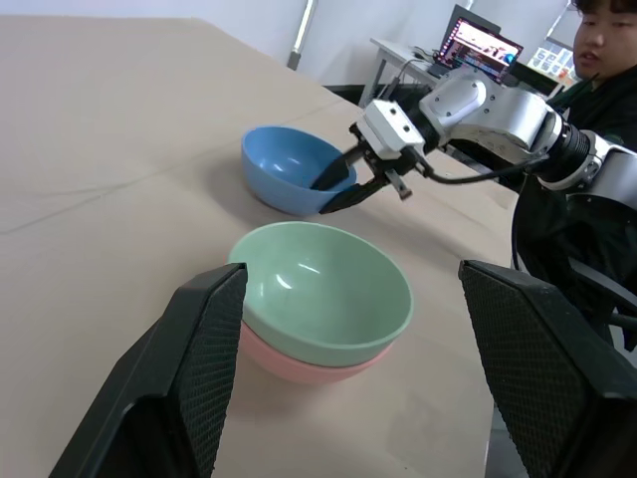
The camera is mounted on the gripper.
Prompt: Where in the image do you see a pink bowl, and how far from the camera (in centimetres)?
Response: column 300, row 363, 23 centimeters

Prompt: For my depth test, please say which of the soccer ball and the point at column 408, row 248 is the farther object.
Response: I can't see the soccer ball here.

Prompt: Check whether the camera can see a person. Answer yes or no.
Response: Yes.

